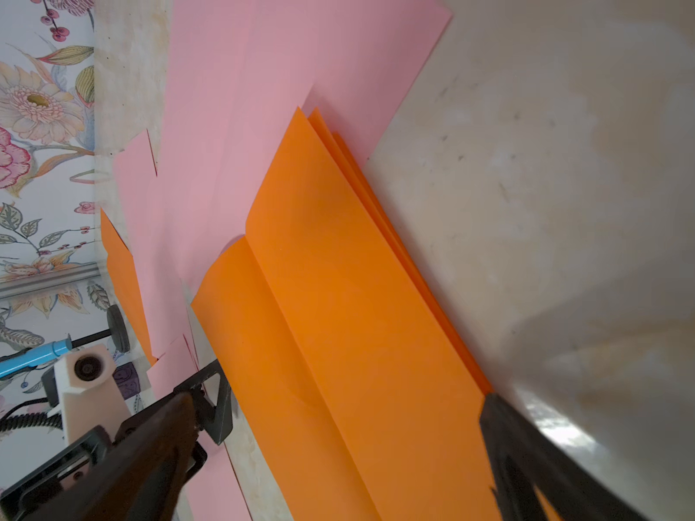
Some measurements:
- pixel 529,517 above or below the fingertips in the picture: Below.
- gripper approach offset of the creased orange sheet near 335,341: 5.2 cm.
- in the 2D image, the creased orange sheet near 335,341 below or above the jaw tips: Above.
